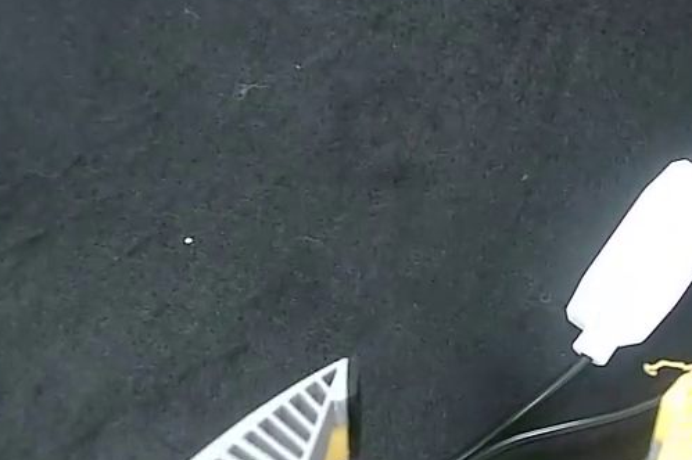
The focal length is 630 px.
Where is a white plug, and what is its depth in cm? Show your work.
Pixel: (682, 214)
Endpoints: (610, 238), (684, 290)
Apparent size = √((684 − 610)² + (290 − 238)²) = 90 px
Physical size ≈ 2.3 cm
Depth = focal length × physical size ÷ apparent size = 630 × 2.3 ÷ 90 = 16.1 cm
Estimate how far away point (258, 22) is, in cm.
20.3
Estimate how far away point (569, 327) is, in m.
0.189
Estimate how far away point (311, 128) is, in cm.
19.8
